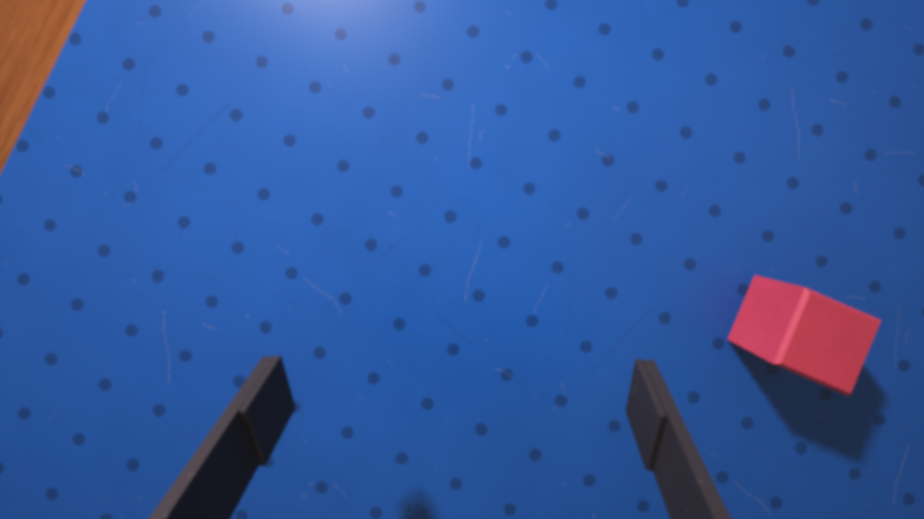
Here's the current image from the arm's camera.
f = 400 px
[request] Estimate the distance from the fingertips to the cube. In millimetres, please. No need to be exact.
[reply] approx. 119 millimeters
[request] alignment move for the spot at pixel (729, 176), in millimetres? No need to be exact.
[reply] right: 108 millimeters, then up: 39 millimeters
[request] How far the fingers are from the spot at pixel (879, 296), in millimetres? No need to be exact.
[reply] approx. 178 millimeters
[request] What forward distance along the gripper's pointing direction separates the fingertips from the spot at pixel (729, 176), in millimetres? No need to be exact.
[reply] approx. 72 millimeters
